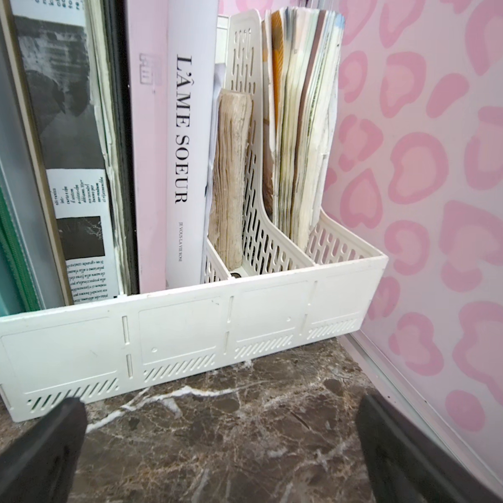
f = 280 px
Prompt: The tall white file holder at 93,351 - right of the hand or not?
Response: no

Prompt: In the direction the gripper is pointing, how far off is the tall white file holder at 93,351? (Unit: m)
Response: 0.084 metres more.

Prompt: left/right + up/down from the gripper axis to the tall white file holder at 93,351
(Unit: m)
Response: It's 0.088 metres to the left and 0.058 metres down.

